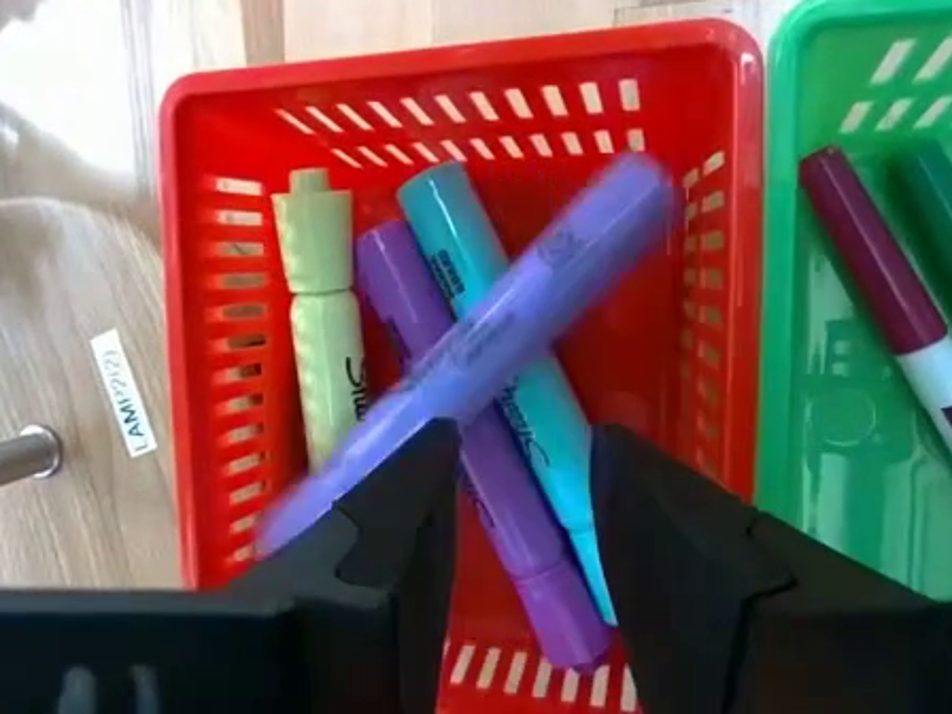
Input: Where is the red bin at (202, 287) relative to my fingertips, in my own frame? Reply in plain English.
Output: Seen from the gripper's frame, the fingertips reach the red bin at (202, 287) by moving 6.9 centimetres to the left, 1.5 centimetres up and 4.6 centimetres forward.
